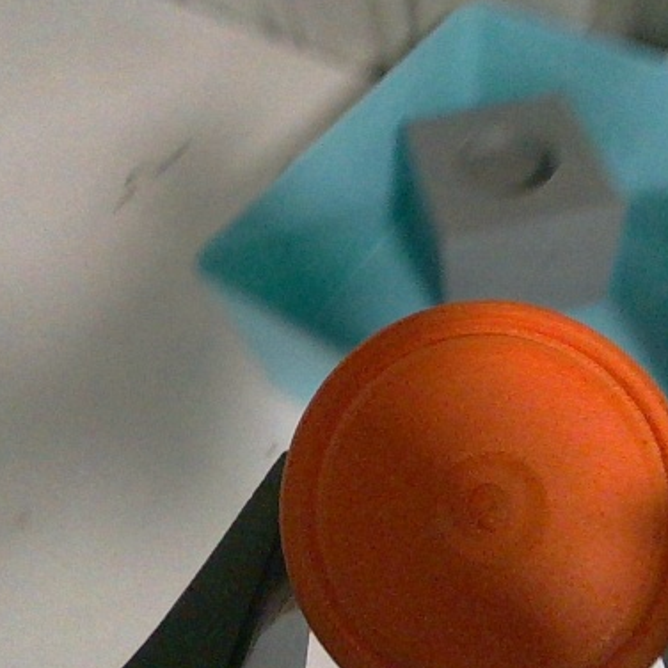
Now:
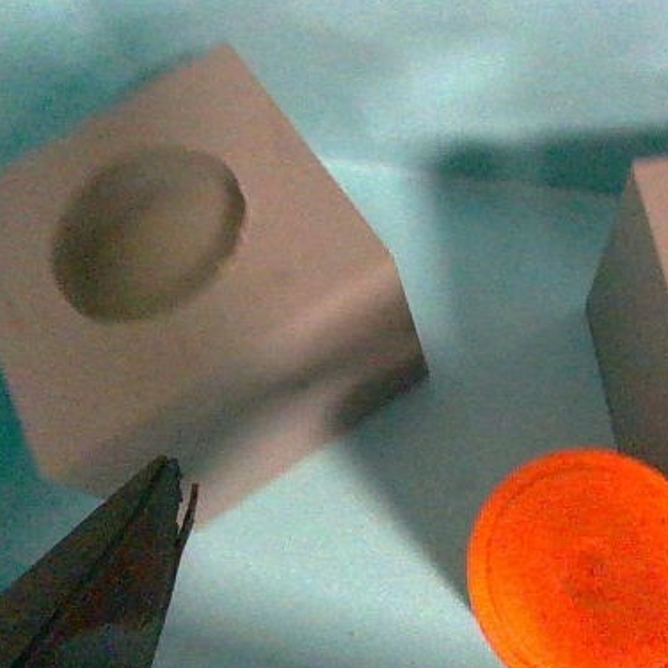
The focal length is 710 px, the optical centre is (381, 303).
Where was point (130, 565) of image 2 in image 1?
on the gripper
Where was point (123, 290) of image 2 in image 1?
[485, 183]
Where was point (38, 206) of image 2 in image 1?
[448, 139]
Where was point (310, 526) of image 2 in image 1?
hidden
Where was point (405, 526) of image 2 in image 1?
hidden
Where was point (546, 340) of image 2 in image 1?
out of view
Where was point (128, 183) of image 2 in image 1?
[495, 142]
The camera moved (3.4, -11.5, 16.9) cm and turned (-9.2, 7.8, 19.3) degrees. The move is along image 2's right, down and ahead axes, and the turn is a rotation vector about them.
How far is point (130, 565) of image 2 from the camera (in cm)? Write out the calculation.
Same point in image 1: it moves with the camera, so can't triangulate
Estimated depth ≈ 8.3 cm
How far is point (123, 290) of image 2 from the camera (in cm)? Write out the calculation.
Same point in image 1: (485, 183)
Lens distortion: small
With the camera's turn undone = (485, 183) rotated by (9.2, -7.8, -19.3) degrees = (325, 52)
Disparity in y = 52 - 290 = -238 px
Pixels from centre = 52 - 303 = -251 px
Depth = (focal length * move down - pixels from centre * move ahead) / disparity = (710 * (-11.5) - (-251) * 16.9) / (-238) = (-8165 - (-4241.9)) / (-238) = -3923.1 / (-238) = 16.5 cm
